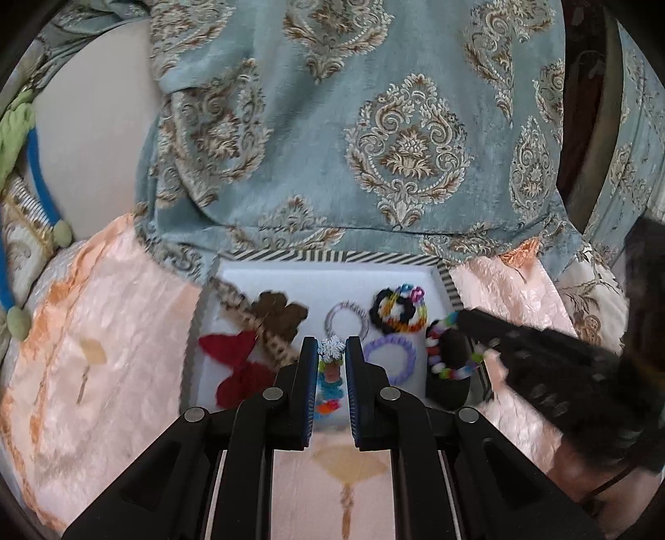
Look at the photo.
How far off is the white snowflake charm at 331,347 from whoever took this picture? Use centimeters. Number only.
12.0
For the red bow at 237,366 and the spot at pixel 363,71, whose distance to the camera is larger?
spot at pixel 363,71
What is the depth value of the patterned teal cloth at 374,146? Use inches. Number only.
13.7
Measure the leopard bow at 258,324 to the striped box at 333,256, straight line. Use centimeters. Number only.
14.2
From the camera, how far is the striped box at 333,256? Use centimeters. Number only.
35.1
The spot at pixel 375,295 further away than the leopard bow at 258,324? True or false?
True.
